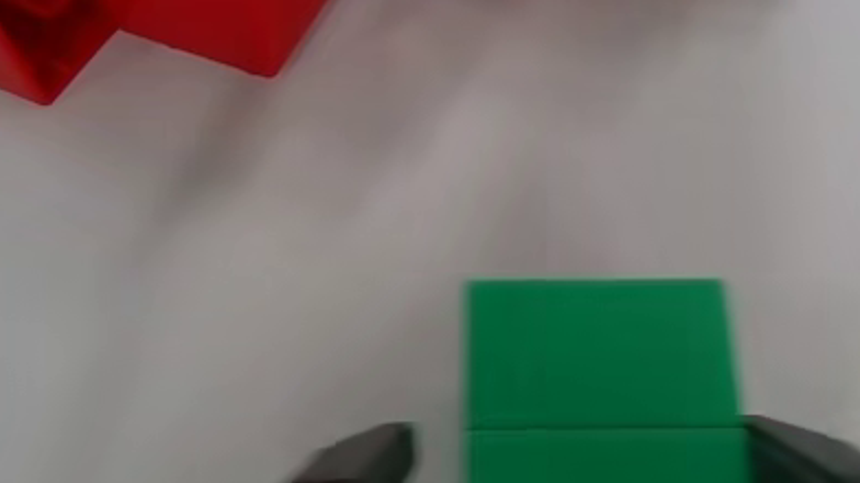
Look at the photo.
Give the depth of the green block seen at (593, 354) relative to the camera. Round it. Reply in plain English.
The depth is 4 inches.
